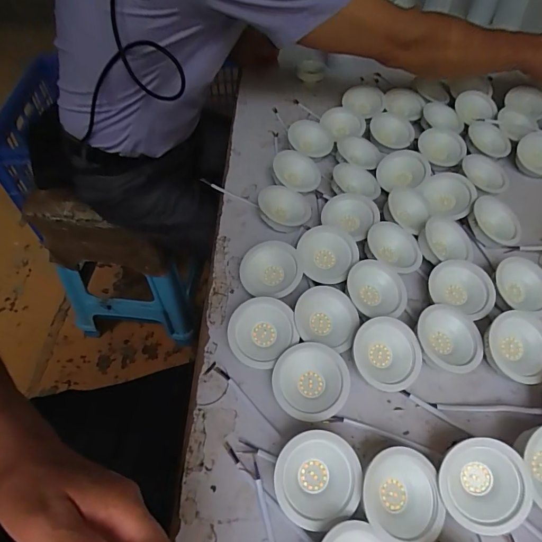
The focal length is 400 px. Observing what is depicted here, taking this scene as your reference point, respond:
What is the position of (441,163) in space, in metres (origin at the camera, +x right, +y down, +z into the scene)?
(0.267, -0.168, 0.635)

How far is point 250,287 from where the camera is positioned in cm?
46.5

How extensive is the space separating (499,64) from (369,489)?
2.161 ft

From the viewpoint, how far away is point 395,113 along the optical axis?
0.704m

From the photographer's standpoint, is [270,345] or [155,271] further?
[155,271]

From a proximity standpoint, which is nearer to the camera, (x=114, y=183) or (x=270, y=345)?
(x=270, y=345)

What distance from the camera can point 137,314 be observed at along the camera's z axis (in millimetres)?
1194

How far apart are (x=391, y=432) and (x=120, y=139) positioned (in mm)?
649

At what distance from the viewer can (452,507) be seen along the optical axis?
330 mm

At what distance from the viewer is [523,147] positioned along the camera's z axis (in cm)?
64.7

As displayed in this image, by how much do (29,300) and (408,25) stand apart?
1495 millimetres

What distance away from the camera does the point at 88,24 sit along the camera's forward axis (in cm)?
56.9

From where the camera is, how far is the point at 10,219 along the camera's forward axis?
1.742 m

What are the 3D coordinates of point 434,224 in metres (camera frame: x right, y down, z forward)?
(0.210, -0.060, 0.517)

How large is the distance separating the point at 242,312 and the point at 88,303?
36.61 inches

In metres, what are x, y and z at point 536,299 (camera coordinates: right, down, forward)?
(0.308, 0.033, 0.468)

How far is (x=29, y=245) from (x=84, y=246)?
2.704ft

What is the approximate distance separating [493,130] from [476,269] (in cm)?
32.9

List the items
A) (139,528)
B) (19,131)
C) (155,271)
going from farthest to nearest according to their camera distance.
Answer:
1. (19,131)
2. (155,271)
3. (139,528)

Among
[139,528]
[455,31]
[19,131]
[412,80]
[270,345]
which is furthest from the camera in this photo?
[19,131]

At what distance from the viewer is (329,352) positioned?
1.309 ft

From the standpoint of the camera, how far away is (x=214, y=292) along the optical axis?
1.595 feet
